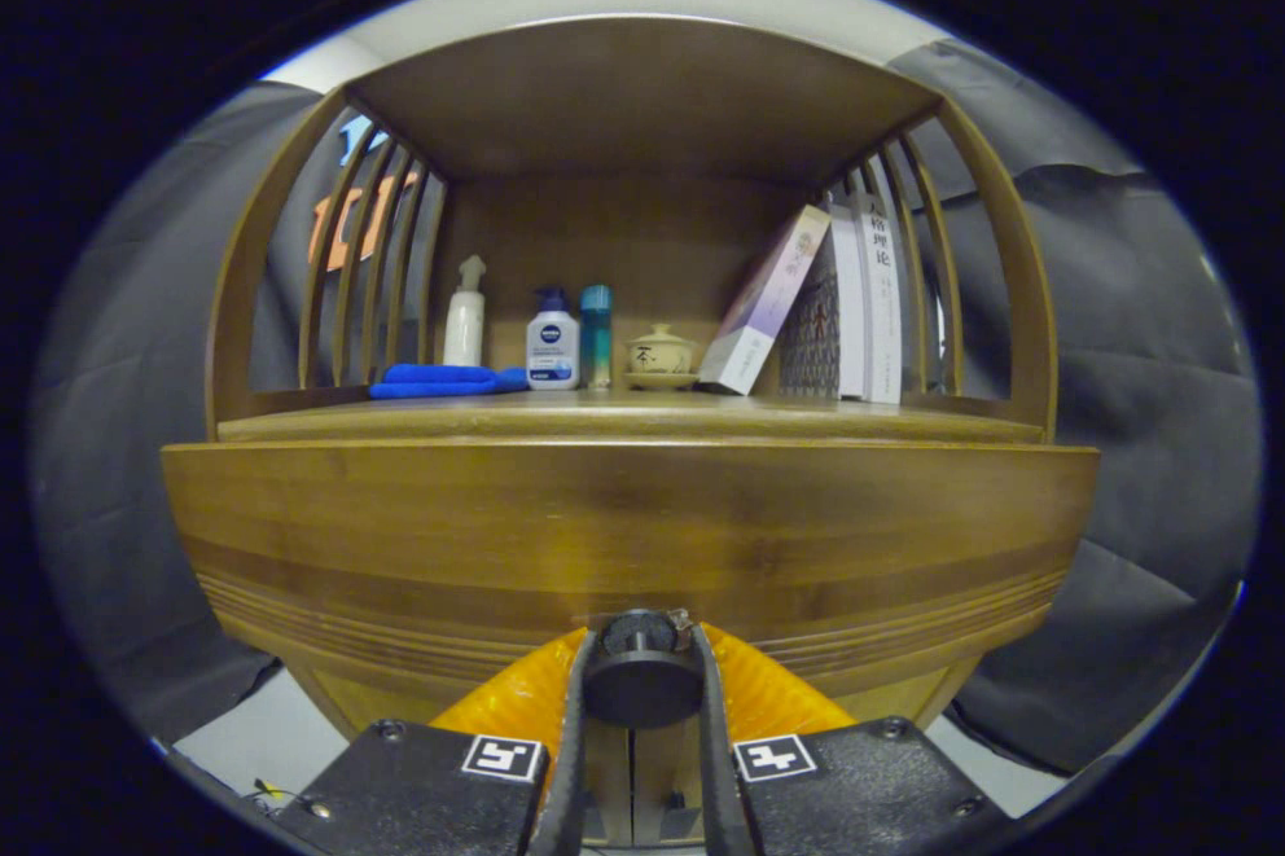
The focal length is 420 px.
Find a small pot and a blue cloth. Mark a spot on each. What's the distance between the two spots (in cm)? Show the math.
Small pot: at (659, 354), depth ≈ 43.8 cm
Blue cloth: at (412, 390), depth ≈ 34.3 cm
Difference across the image ≈ 24.3 cm
Depth difference = 43.8 - 34.3 = 9.5 cm
Total distance = √(difference across the image² + depth difference²) = √(24.3² + 9.5²) = 26.1 cm
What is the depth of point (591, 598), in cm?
14.9
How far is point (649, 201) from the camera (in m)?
0.496
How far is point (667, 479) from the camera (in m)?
0.140
